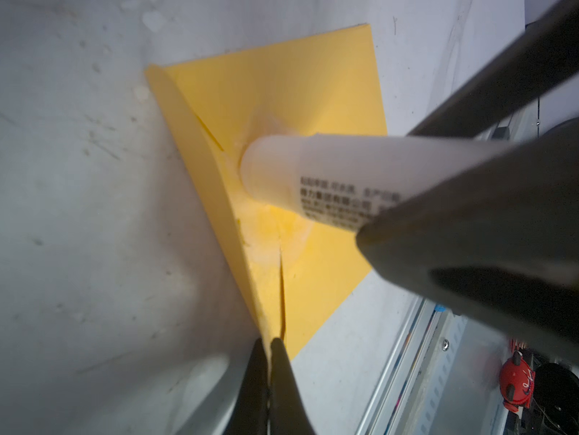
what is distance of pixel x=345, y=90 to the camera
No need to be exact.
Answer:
Roughly 0.11 metres.
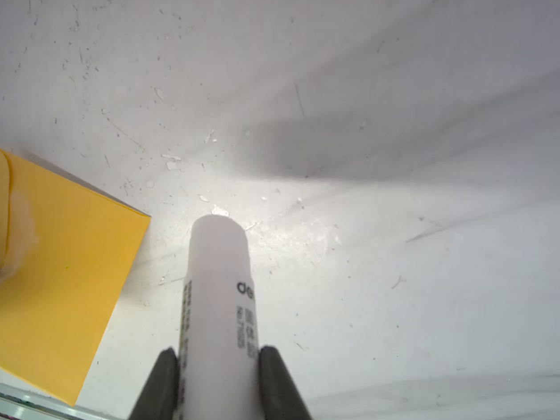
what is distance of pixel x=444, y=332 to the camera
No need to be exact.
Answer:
Roughly 0.18 metres.
